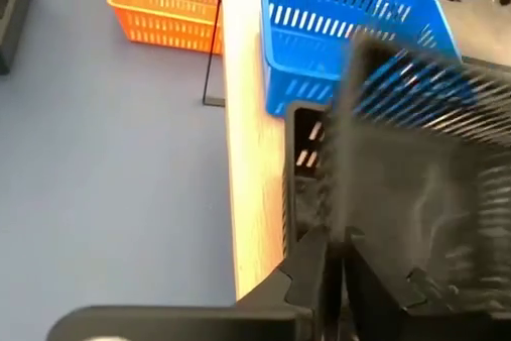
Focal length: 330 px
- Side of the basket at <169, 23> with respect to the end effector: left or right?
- left
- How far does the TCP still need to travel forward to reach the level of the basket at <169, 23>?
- about 30.5 cm
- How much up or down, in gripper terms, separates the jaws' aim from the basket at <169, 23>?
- up: 9.5 cm
